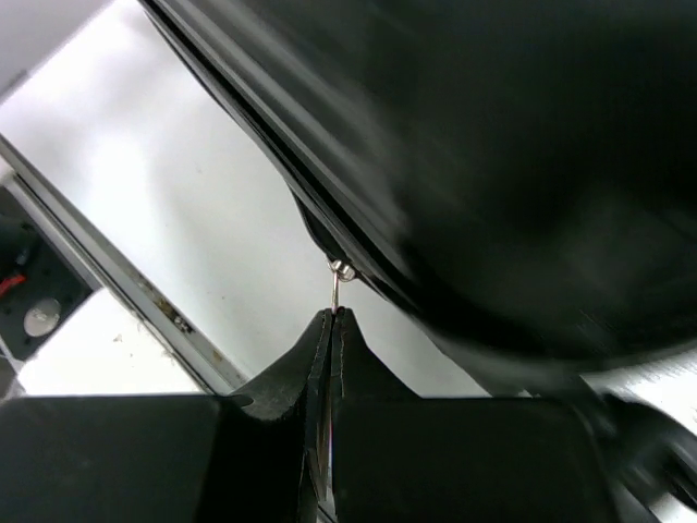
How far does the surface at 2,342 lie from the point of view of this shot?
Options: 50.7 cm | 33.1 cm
33.1 cm

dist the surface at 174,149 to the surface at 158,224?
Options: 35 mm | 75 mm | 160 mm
75 mm

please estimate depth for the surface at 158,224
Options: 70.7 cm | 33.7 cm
33.7 cm

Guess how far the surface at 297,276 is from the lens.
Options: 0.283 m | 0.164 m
0.283 m

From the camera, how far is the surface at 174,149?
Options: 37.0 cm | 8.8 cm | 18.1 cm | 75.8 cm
37.0 cm

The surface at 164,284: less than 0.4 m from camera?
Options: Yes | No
Yes

